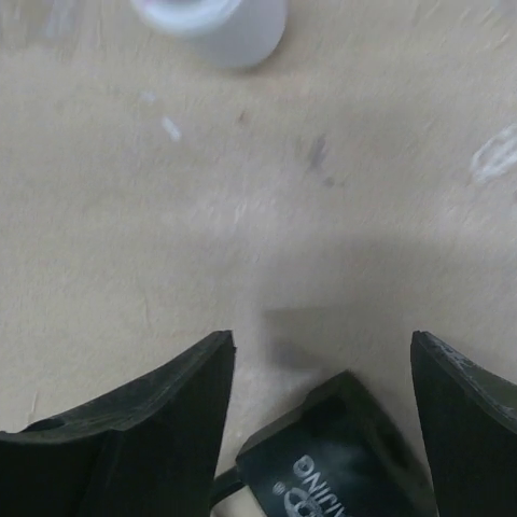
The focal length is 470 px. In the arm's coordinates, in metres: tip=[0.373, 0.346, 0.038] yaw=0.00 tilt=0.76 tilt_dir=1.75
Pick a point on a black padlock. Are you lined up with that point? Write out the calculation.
Black padlock: at (337, 463)
Spot straight below the gripper: (332, 333)
Gap right in the picture: about 0.006 m
Gap up in the picture: about -0.035 m
Picture right, in the arm's axes = (cos(yaw), sin(yaw)) = (cos(0.00), sin(0.00)) = (1.000, 0.000)
Picture up, in the arm's axes = (-sin(yaw), cos(yaw)) = (0.000, 1.000)
Move = gap right * picture right + gap up * picture up = 0.006 * (1.000, 0.000) + (-0.035) * (0.000, 1.000) = (0.006, -0.035) m
Target = tip + move = (0.373, 0.346) + (0.006, -0.035) = (0.379, 0.311) m
Length of the move = sqrt(0.006^2 + (-0.035)^2) = 0.036 m
Lined up (within 0.02 m)? 0.036 >= 0.02, so no
